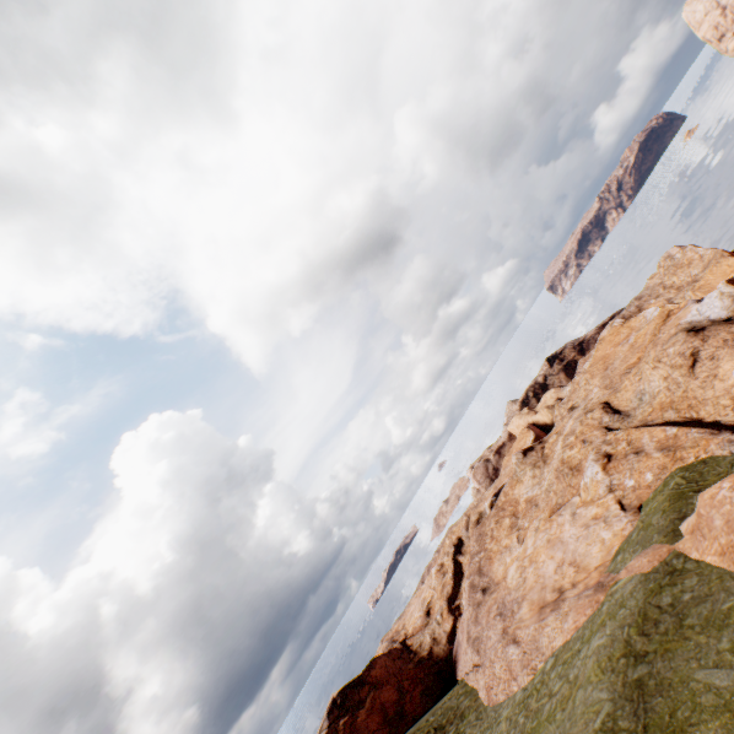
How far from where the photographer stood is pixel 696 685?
1077 centimetres

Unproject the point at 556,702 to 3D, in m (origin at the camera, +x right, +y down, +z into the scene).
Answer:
(7.89, 13.83, 16.25)

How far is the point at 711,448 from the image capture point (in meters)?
21.1

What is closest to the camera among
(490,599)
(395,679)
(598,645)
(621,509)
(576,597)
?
(598,645)

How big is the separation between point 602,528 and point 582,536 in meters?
2.02

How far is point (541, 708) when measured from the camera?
1734cm

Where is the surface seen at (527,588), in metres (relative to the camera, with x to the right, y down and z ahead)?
(11.78, 16.09, 28.55)

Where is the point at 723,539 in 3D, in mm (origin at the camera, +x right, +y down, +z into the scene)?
(12916, 6214, 13938)

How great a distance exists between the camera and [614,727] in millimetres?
11771

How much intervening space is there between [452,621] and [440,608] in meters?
3.86

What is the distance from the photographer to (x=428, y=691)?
41204 mm

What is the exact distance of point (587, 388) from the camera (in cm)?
4424

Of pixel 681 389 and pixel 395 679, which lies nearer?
pixel 681 389

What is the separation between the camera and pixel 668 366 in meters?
27.9

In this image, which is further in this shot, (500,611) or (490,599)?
(490,599)

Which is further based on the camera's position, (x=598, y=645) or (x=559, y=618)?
(x=559, y=618)

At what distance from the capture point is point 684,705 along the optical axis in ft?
34.8

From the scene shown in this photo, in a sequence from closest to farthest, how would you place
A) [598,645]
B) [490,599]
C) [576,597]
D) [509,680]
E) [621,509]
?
1. [598,645]
2. [576,597]
3. [509,680]
4. [621,509]
5. [490,599]

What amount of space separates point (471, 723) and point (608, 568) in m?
13.2

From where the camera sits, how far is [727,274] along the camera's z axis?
144 ft

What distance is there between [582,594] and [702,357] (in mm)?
17245

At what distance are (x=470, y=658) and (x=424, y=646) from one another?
76.6 ft

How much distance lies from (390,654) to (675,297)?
5865 centimetres
